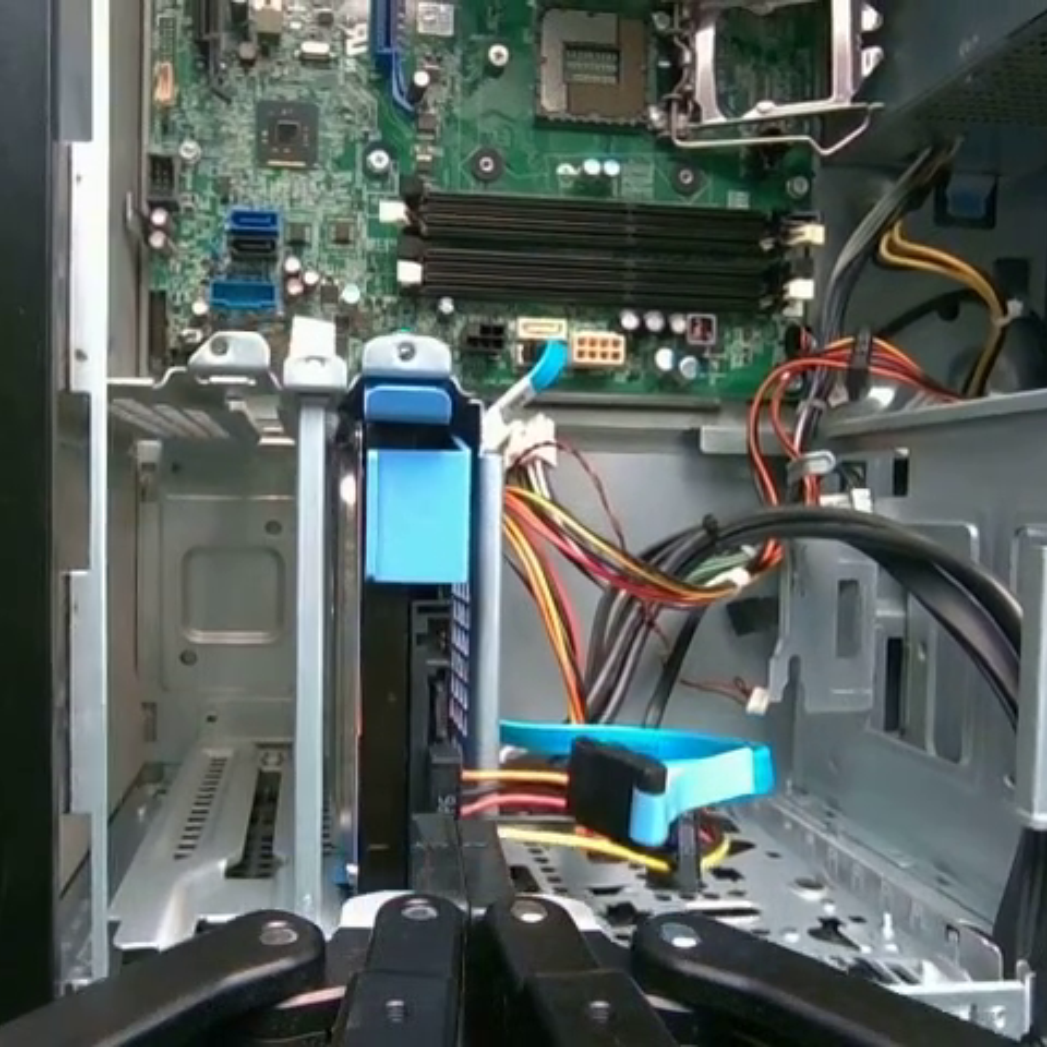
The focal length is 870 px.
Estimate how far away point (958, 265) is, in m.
0.282
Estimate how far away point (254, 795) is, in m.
0.270
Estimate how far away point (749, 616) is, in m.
0.346
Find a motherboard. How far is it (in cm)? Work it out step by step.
Position in the image: (461, 173)
Edges: (147, 200), (805, 200)
Size in the image = 805 - 147 = 658 px
True size ~ 24.5 cm
Distance from the camera = focal length * true size / size in the image = 870 * 24.5 / 658 = 32.4 cm
